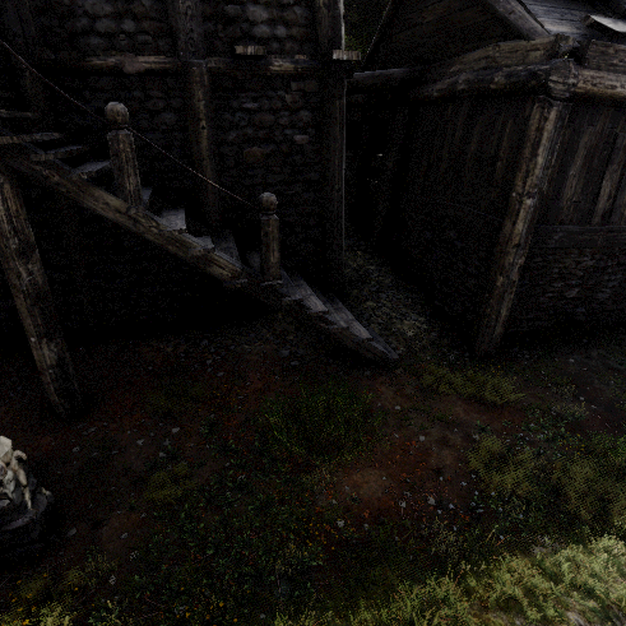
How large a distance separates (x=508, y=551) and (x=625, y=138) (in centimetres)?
748

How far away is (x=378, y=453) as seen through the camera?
602 centimetres

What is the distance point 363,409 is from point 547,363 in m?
4.16

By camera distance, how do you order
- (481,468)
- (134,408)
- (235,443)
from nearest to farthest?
(481,468) < (235,443) < (134,408)

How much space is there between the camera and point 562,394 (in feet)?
24.3

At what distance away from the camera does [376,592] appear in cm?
409

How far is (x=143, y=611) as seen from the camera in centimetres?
390

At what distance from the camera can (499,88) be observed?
7859mm

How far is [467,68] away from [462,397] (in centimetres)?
674

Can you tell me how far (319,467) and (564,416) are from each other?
442 centimetres

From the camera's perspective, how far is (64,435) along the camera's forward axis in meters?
6.12

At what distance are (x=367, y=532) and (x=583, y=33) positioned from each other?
878cm

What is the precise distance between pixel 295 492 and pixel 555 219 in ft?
22.7

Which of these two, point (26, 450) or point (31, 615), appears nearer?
point (31, 615)

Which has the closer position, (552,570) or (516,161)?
(552,570)

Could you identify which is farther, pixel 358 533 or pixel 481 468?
pixel 481 468

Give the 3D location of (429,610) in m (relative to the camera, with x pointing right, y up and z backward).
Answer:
(1.17, -3.01, -3.88)

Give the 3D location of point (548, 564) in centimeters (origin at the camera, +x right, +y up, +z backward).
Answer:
(262, -280, -432)

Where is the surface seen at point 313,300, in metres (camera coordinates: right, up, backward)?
(0.00, 0.19, -7.51)

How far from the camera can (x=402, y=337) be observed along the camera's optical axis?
881 cm

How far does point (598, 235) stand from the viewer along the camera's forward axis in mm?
8268

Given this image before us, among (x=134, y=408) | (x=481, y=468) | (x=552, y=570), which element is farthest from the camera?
(x=134, y=408)

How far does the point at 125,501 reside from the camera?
16.5 feet
